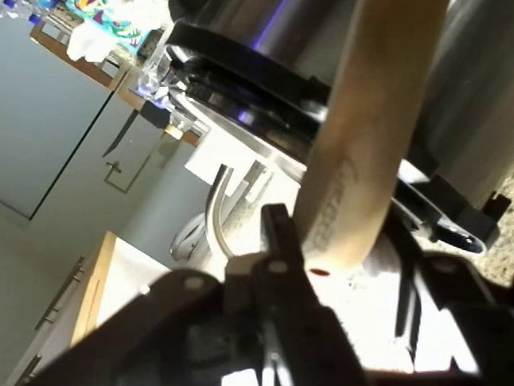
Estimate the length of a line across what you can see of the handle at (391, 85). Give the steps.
Actual span ≈ 2.2 cm
Edges: (338, 68), (424, 96)
Span in pixels = √((424 − 338)² + (96 − 68)²) = 90 px
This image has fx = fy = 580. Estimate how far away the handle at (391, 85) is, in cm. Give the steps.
Distance = focal length × actual span / span in pixels = 580 × 2.2 / 90 = 14.2 cm
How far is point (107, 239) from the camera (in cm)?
168.1
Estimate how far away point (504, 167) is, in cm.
34.0
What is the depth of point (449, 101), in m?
0.301
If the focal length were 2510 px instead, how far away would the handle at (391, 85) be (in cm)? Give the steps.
Distance = focal length × actual span / span in pixels = 2510 × 2.2 / 90 = 61.4 cm
